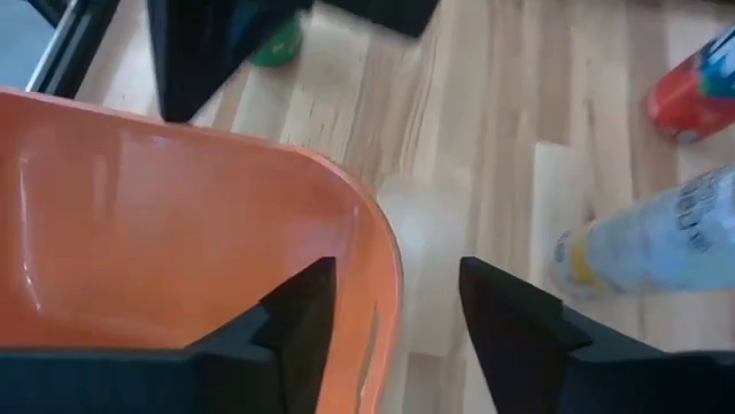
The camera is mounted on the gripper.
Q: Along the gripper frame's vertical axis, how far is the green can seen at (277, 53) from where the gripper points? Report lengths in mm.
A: Move the gripper 74 mm up.
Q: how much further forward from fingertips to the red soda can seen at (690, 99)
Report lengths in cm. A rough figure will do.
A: 22 cm or so.
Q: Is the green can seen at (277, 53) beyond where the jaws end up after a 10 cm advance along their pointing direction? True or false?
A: true
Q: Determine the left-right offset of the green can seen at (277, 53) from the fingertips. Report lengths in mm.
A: From here, 92 mm to the left.
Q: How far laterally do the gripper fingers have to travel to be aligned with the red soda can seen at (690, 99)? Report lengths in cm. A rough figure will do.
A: About 25 cm to the right, I think.
